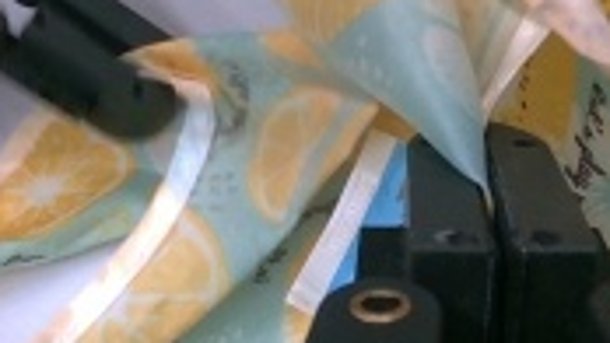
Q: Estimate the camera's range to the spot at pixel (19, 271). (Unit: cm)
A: 21.6 cm
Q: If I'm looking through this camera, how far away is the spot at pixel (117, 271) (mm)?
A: 191 mm
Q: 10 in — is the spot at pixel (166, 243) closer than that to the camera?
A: Yes
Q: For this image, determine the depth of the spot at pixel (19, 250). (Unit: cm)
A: 21.5 cm
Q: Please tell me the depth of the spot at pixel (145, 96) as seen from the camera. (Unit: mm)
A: 186 mm
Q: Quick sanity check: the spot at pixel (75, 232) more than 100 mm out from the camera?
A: Yes
